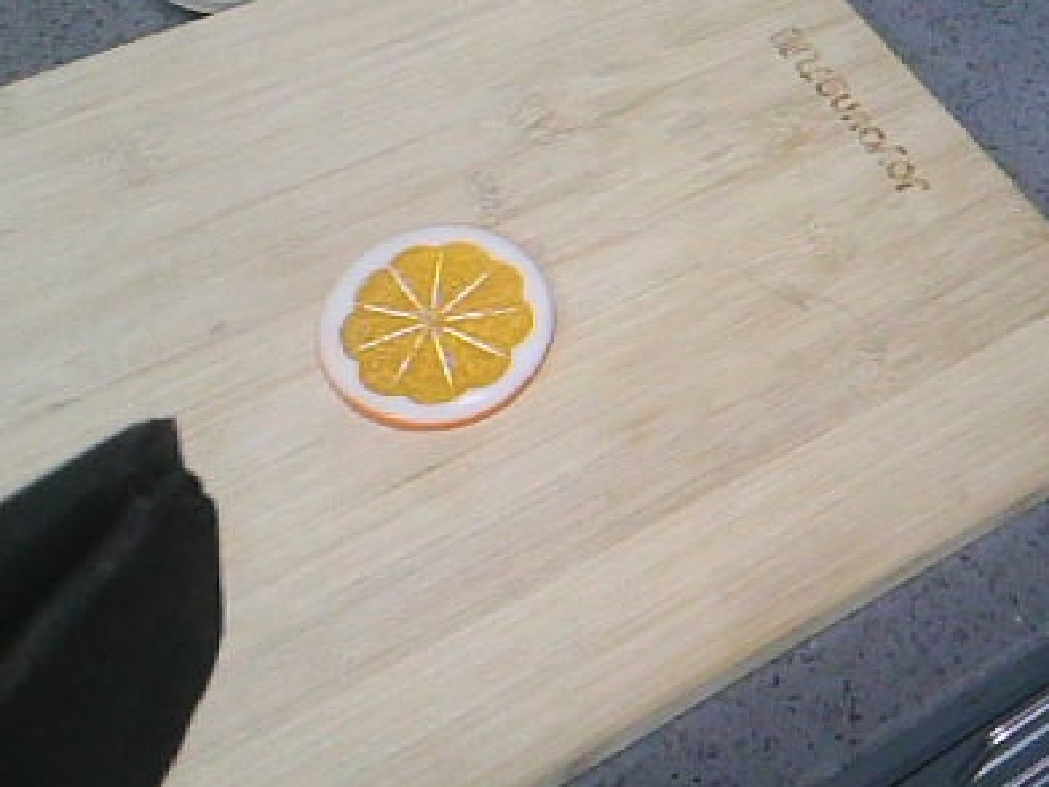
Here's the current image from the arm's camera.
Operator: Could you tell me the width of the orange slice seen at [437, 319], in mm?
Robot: 57 mm.
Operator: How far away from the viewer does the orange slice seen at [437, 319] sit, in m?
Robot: 0.32 m.
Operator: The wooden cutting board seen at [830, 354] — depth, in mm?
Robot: 327 mm.
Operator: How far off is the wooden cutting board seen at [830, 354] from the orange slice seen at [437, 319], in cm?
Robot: 10 cm.
